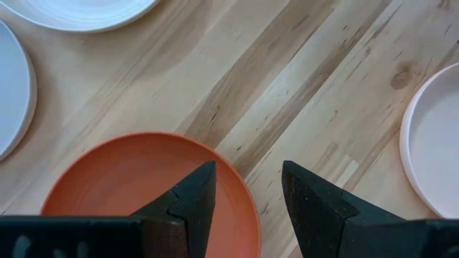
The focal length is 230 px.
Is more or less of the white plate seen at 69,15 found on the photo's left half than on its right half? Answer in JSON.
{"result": "more"}
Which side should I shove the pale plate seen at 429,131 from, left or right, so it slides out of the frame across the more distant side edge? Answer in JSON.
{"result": "right"}
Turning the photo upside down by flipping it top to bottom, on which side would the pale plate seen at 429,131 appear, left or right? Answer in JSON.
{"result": "right"}
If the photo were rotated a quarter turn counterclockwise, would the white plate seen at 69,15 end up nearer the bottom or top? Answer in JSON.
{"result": "bottom"}
